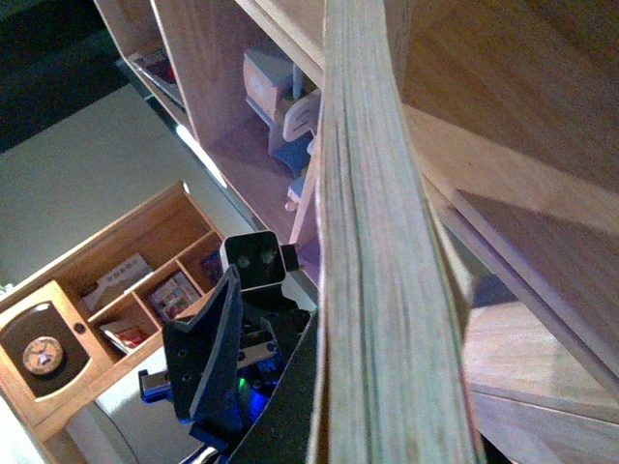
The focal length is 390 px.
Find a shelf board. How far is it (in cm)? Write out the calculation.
Pixel: (258, 178)
Edge pixels: (241, 197), (287, 167)
Size in the image = √((287 - 241)² + (197 - 167)²) = 55 px
Actual size ≈ 13.6 cm
Distance from the camera = focal length × actual size / size in the image = 390 × 13.6 / 55 = 96.4 cm
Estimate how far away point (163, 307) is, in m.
2.019
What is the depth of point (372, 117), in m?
0.077
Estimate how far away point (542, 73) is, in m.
0.321
